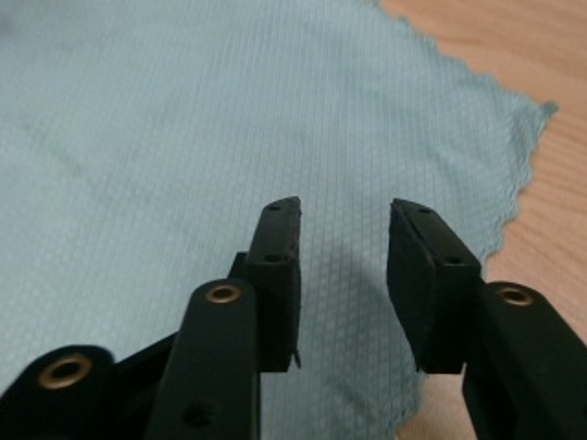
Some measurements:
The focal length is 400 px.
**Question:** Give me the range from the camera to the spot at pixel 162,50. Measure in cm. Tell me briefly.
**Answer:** From where the picture was taken, the spot at pixel 162,50 is about 16.9 cm away.

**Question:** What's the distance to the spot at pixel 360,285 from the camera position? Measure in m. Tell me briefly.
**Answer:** In this image, the depth of the spot at pixel 360,285 is roughly 0.117 m.

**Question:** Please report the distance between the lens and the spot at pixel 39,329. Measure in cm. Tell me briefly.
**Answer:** Relative to the camera, the spot at pixel 39,329 sits at a depth of 11.7 cm.

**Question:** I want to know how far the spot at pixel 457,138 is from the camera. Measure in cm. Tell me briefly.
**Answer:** Along the camera's viewing axis, the spot at pixel 457,138 is 14.0 cm out.

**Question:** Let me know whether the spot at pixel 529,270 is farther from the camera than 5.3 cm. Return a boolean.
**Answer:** true

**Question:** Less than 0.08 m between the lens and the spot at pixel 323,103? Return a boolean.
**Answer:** false

